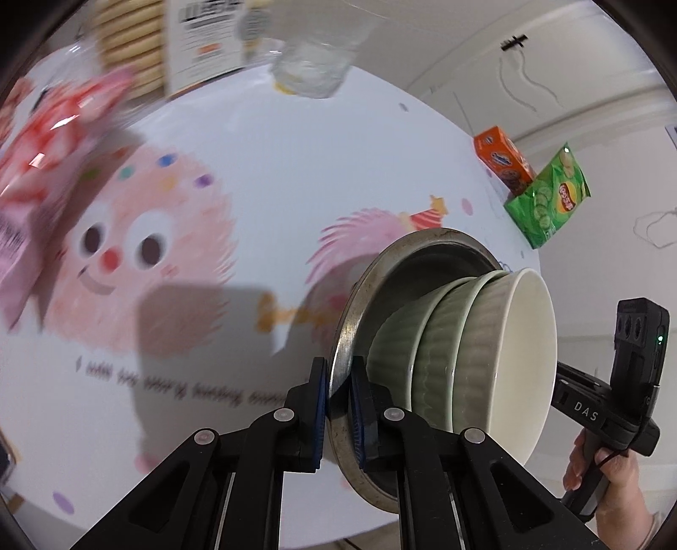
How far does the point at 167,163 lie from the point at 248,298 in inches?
4.78

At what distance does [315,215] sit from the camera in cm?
19.4

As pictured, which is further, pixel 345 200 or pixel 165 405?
pixel 345 200

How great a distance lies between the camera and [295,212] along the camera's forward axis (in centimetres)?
18.7

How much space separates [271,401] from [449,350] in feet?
0.401

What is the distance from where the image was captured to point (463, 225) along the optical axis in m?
0.285

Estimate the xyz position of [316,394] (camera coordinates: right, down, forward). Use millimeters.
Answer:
(-9, 36, 91)

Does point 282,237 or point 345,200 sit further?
point 345,200

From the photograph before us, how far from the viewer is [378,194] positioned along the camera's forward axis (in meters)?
0.226

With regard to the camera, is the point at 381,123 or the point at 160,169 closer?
the point at 160,169

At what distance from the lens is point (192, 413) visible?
5.43 inches

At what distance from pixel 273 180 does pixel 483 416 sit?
19.7cm

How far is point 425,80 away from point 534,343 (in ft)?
3.306

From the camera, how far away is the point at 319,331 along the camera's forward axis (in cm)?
18.6

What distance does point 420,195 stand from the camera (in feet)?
0.832

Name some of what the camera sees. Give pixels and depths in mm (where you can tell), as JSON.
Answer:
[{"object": "metal plate", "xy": [372, 271]}, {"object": "green crisp bag", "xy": [548, 197], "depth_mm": 304}, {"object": "glass", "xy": [313, 68]}]

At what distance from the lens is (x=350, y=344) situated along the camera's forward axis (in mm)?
109

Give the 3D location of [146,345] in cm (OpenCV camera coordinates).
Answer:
(-12.2, 3.0, 12.9)
